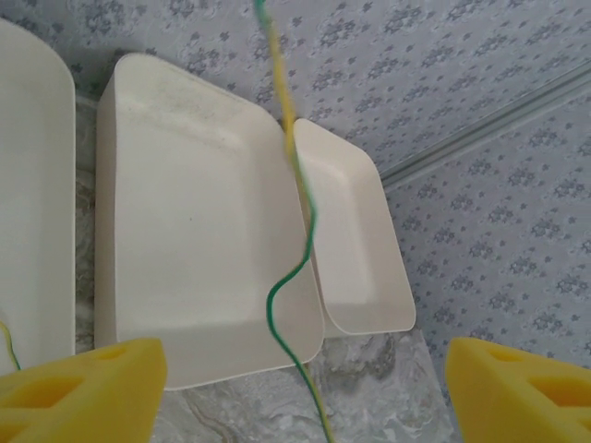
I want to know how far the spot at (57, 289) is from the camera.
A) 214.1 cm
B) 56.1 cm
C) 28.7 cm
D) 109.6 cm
C
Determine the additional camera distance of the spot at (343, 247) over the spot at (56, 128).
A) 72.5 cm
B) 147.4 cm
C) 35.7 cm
C
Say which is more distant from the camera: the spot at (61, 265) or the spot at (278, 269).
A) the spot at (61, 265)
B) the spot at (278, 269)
B
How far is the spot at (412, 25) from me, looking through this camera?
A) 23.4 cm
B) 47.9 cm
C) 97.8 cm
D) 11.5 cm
B
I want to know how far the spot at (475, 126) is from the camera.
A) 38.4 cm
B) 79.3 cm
B
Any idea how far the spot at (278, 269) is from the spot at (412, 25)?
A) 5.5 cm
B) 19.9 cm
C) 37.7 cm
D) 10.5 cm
C
